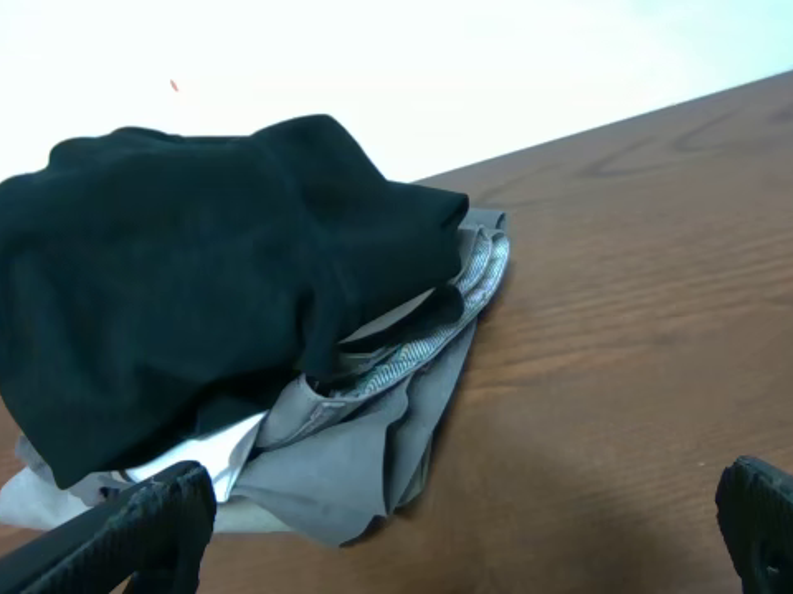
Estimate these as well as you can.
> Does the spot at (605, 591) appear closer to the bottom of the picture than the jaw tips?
Yes.
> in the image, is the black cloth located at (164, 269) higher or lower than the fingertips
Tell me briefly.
The black cloth located at (164, 269) is higher in the image.
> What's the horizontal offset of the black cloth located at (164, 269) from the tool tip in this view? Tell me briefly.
Best guess: 4.6 in to the left.
